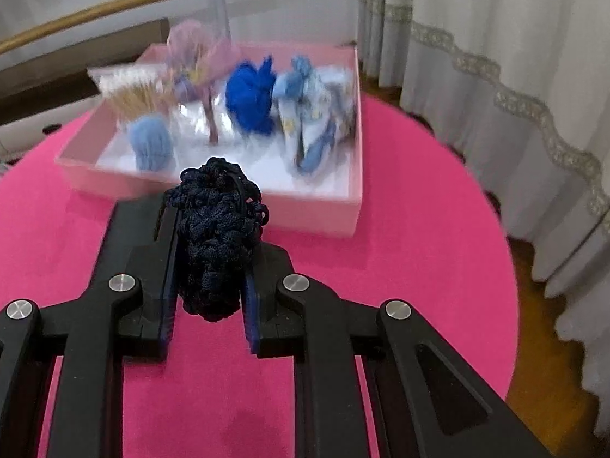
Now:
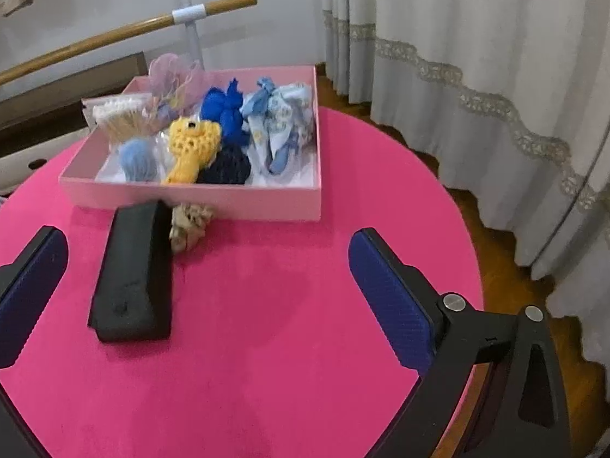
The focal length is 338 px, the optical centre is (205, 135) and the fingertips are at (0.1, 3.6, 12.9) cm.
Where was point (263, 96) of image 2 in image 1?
[298, 77]
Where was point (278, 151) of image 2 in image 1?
[311, 146]
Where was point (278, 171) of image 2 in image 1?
[309, 170]
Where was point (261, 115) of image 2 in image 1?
[293, 100]
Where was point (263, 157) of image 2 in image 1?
[293, 152]
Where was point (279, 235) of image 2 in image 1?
[307, 250]
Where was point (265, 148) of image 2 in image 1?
[296, 140]
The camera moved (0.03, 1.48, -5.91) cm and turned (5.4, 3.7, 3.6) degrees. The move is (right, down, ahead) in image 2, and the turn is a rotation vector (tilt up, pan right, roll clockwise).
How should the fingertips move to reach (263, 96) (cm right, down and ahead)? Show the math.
Same point in image 1: (298, 77)
Lens distortion: too large to triangulate
Depth by eye: about 37.3 cm
Right of the camera = (x - centre x) * depth / focal length = (263 - 205) * 37.3 / 338 = 6.4 cm
Down from the camera = (y - centre y) * depth / focal length = (96 - 135) * 37.3 / 338 = -4.3 cm
Offset = (right, down, depth) - fingertips = (6.4, -4.3, 37.3) - (0.1, 3.6, 12.9) = (6.3, -7.9, 24.4) cm
Between the fingers? no
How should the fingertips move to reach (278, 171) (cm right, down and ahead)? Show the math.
Same point in image 1: (309, 170)
Lens distortion: small
Without the rotation = (309, 170) rotated by (-5.4, -3.7, -3.6) degrees = (290, 196)
Shift in y = 196 - 171 = 25 px
Pixels from centre = 196 - 135 = 61 px
Depth = (focal length * move down - pixels from centre * move ahead) / shift = (338 * 1.48 - 61 * (-5.91)) / 25 = (500.24 - (-360.51)) / 25 = 860.75 / 25 = 34.4 cm
Right of the camera = (x - centre x) * depth / focal length = (278 - 205) * 34.4 / 338 = 7.4 cm
Down from the camera = (y - centre y) * depth / focal length = (171 - 135) * 34.4 / 338 = 3.7 cm
Offset = (right, down, depth) - fingertips = (7.4, 3.7, 34.4) - (0.1, 3.6, 12.9) = (7.3, 0.1, 21.5) cm
Between the fingers? no
